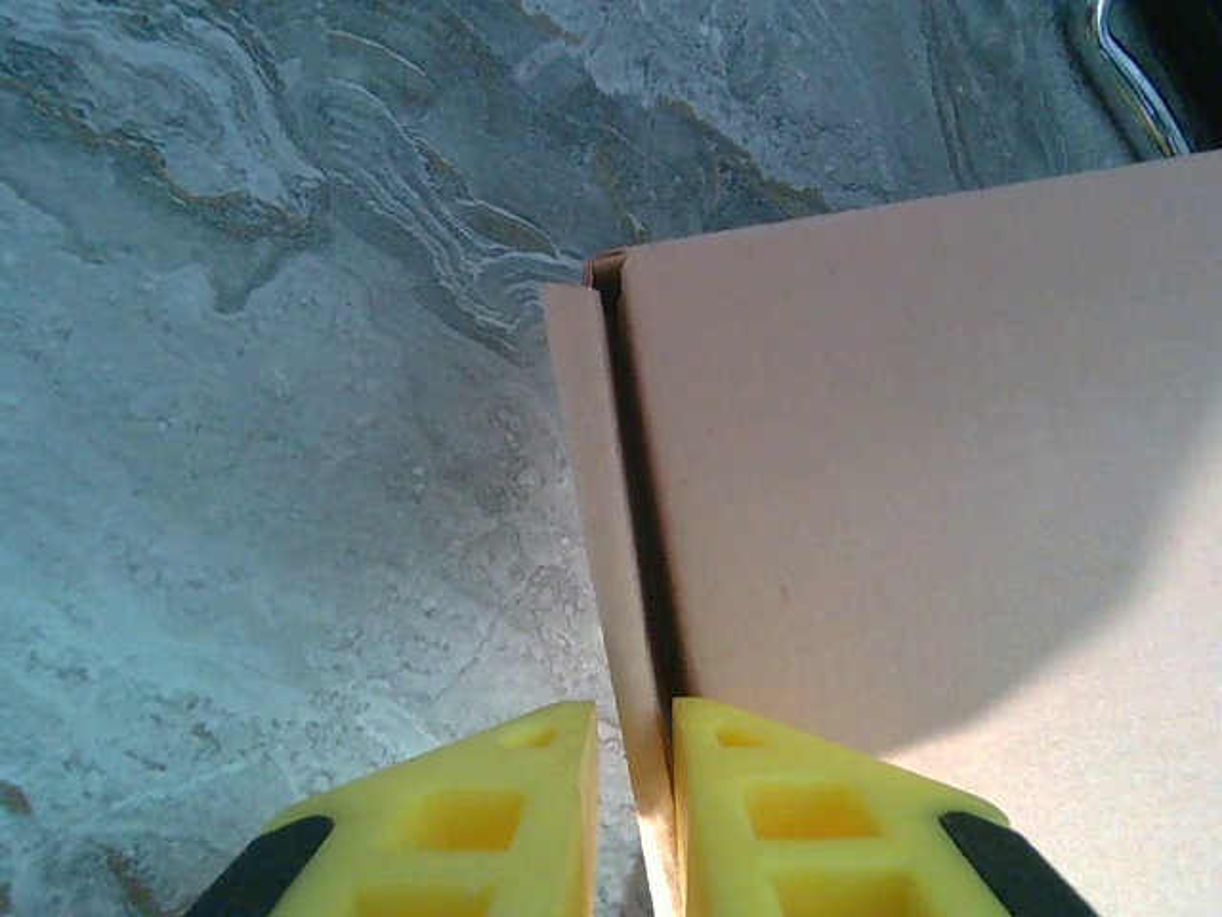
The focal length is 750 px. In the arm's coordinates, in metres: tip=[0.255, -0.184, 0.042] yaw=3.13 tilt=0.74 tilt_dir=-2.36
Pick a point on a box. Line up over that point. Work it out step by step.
Box: pixel (898, 449)
Spot straight below the gripper: (612, 732)
Error right in the image: about 0.038 m
Error up in the image: about 0.037 m
Image right, in the arm's axes = (cos(yaw), sin(yaw)) = (cos(3.13), sin(3.13)) = (-1.000, 0.012)
Image up, in the arm's axes = (-sin(yaw), cos(yaw)) = (-0.012, -1.000)
Move = error right * image right + error up * image up = 0.038 * (-1.000, 0.012) + 0.037 * (-0.012, -1.000) = (-0.038, -0.037) m
Target = tip + move = (0.255, -0.184) + (-0.038, -0.037) = (0.217, -0.221) m
Distance to move = sqrt((-0.038)^2 + (-0.037)^2) = 0.053 m
Lined up before the move (within 0.02 m)? 0.053 >= 0.02, so no
